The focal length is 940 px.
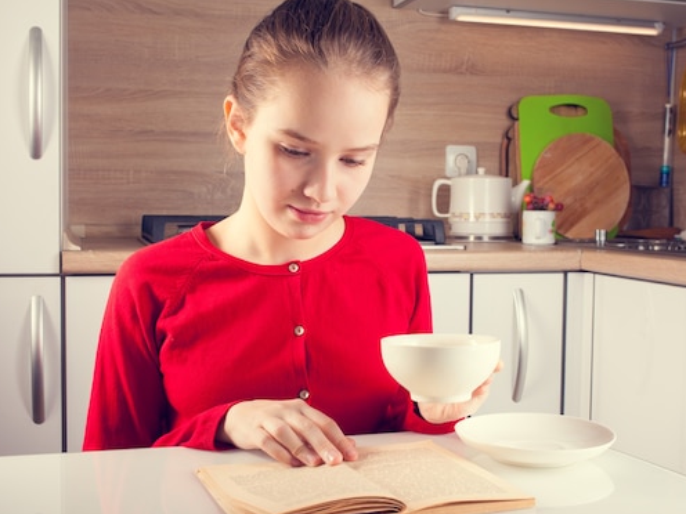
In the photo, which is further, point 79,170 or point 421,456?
point 79,170

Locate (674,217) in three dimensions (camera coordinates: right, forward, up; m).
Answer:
(1.03, 2.90, 0.12)

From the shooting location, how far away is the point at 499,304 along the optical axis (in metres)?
2.25

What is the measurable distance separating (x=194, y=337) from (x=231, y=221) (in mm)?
175

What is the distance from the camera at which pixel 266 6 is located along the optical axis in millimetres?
2644

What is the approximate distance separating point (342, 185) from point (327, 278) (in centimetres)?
26

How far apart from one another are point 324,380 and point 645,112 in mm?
2117

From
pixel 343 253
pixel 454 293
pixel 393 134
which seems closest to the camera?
pixel 343 253

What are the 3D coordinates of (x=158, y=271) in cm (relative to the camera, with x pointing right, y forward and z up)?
(-23, 119, -2)

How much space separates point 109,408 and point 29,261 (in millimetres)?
936

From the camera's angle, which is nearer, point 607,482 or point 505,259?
point 607,482

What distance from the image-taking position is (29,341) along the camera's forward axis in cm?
198

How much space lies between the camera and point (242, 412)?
35.9 inches

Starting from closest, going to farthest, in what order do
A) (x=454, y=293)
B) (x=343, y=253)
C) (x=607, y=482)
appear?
(x=607, y=482) < (x=343, y=253) < (x=454, y=293)

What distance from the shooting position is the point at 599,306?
225 cm

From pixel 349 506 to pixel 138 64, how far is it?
2.08m

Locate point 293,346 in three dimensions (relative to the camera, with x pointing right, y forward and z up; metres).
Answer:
(-0.06, 1.19, -0.11)

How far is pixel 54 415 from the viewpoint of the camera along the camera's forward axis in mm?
2010

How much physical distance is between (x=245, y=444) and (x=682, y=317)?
52.1 inches

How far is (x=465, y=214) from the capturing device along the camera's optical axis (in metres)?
2.65

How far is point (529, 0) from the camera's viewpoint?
8.51ft

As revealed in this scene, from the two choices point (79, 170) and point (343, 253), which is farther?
point (79, 170)

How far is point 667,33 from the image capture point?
2958 mm
